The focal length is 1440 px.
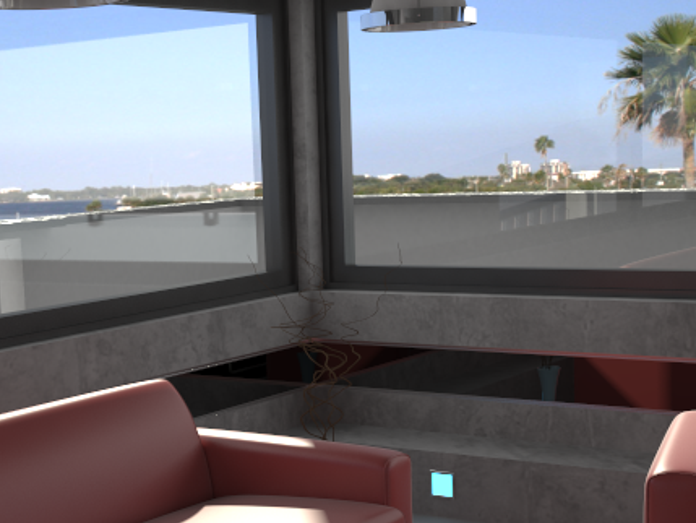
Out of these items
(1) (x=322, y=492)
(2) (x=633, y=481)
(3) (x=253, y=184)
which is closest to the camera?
(1) (x=322, y=492)

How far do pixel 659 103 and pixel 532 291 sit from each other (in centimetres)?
100

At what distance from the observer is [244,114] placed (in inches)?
278

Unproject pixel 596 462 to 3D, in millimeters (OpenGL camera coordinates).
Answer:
(1058, -862, -6271)

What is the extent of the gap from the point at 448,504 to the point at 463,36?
2.19 meters

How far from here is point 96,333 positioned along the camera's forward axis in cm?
594

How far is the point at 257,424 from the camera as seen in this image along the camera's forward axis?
273 inches

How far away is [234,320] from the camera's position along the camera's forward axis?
6.75 metres

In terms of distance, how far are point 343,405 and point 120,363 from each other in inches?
60.9

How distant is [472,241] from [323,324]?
87 centimetres

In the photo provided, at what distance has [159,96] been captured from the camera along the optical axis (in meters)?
6.50

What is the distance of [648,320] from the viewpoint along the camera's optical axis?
639cm

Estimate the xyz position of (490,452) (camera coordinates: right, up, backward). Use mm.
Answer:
(637, -857, -6515)

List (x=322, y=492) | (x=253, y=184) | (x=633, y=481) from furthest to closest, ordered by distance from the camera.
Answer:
(x=253, y=184) > (x=633, y=481) > (x=322, y=492)

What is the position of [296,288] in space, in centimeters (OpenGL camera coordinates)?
(-26, -14, -732)

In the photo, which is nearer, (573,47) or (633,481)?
(633,481)

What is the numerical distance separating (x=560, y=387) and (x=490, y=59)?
1.56m

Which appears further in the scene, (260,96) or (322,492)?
(260,96)

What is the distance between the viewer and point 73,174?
237 inches

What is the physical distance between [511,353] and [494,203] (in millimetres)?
723

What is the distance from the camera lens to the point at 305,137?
724 cm

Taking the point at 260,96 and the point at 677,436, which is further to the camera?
the point at 260,96

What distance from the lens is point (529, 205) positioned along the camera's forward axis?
6.84 m
